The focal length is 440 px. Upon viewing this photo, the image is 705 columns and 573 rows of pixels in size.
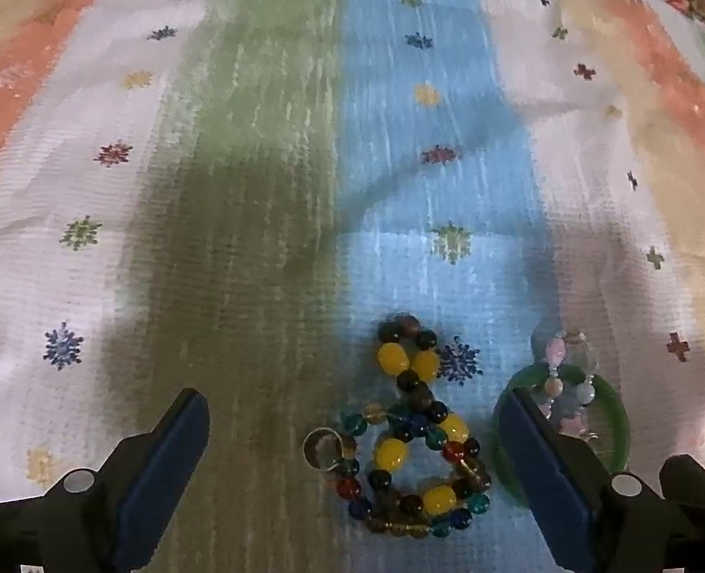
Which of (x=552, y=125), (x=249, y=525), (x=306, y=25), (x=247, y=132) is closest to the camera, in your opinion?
(x=249, y=525)

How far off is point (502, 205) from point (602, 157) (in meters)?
0.098

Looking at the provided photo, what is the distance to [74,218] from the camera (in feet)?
0.646

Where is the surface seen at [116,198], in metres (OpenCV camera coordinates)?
(-0.125, -0.046, 0.205)

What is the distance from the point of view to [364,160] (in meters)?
0.232

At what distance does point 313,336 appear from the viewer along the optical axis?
19.1 centimetres

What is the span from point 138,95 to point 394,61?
17.0cm

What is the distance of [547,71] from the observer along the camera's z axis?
288 mm

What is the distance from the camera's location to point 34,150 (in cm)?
21.2

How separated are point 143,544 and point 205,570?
0.098 metres

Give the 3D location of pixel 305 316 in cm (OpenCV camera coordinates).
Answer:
(-2.1, 1.3, 19.4)

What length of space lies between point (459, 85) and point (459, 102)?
0.017m

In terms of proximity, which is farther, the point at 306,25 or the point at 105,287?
the point at 306,25

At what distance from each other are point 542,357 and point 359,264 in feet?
0.327

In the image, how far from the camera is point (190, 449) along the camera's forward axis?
0.101 m

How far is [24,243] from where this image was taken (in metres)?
0.187

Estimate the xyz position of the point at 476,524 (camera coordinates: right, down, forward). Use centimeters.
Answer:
(5.3, 10.3, 16.5)

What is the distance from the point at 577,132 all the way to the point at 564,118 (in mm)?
14

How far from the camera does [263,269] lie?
201 mm

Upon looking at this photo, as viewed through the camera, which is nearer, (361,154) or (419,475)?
(419,475)

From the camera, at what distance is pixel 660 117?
29.3cm

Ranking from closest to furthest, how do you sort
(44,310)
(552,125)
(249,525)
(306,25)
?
1. (249,525)
2. (44,310)
3. (552,125)
4. (306,25)

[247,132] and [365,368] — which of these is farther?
[247,132]
